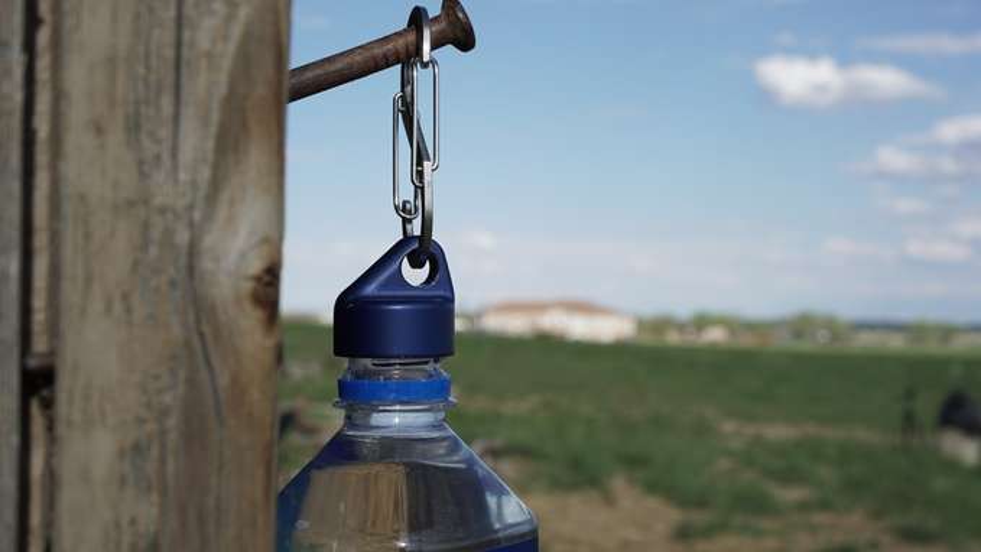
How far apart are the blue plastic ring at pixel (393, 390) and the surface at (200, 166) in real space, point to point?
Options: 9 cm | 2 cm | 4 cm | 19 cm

9 cm

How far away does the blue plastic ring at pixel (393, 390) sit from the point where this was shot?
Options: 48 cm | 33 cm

48 cm

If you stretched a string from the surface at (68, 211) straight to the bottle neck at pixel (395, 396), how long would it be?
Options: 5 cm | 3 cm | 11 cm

11 cm

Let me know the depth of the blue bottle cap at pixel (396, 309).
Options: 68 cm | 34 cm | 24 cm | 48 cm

48 cm

